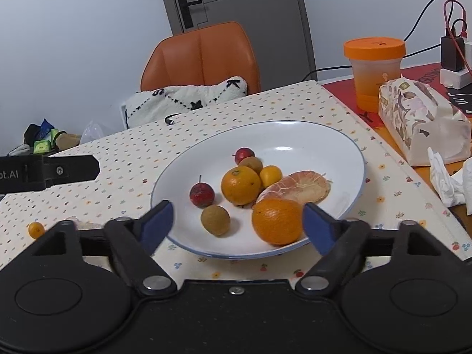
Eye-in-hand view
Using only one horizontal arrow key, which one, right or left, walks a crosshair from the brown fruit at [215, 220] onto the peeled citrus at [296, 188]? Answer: right
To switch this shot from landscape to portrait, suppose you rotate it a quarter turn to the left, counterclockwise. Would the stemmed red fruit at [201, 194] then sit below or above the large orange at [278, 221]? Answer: below
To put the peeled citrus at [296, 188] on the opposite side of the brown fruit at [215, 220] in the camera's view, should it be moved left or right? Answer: left
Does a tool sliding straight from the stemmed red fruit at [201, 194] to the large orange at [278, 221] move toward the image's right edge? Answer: yes
